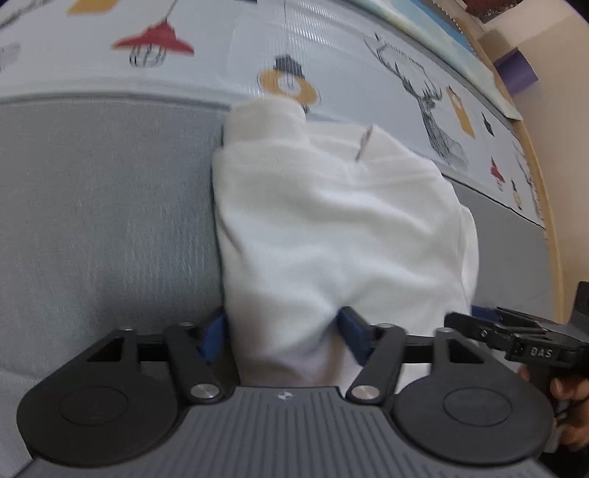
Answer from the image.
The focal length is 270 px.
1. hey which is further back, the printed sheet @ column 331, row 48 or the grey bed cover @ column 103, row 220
the printed sheet
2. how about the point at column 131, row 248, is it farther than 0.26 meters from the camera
no
